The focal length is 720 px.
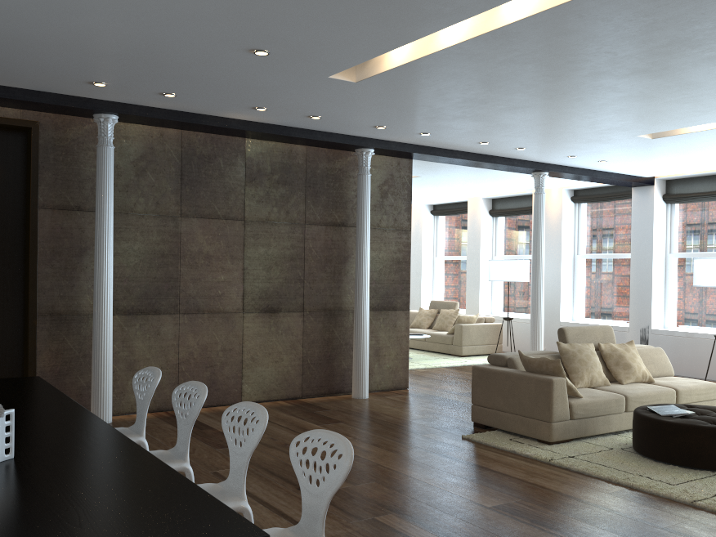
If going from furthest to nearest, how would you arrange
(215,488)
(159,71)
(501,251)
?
(501,251) → (159,71) → (215,488)

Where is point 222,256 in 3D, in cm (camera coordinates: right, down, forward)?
(-145, -13, 774)

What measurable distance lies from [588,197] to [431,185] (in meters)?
2.69

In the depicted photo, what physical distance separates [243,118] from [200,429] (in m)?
3.10

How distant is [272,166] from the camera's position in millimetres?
8068

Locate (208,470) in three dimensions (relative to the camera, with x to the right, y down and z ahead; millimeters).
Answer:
(-1091, 1468, 5241)

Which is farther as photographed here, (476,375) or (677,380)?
(677,380)

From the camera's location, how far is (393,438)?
6.38m

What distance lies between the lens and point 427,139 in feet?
27.2

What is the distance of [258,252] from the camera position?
7.98m

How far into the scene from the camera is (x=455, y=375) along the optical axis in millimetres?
10472

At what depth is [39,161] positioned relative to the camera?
673cm

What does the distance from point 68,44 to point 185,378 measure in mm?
3681

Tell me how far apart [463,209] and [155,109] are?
9.24 m

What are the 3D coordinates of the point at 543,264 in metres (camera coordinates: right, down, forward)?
(2.56, -0.06, 10.05)

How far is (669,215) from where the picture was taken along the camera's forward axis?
1137 centimetres

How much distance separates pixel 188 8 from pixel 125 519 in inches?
125

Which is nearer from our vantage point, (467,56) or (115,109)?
(467,56)

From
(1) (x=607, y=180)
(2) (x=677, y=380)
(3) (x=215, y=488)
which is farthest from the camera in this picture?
(1) (x=607, y=180)

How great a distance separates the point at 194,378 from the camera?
758 cm

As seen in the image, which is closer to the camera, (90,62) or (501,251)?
(90,62)

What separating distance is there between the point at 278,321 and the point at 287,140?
2.01m

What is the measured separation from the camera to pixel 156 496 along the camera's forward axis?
228 cm
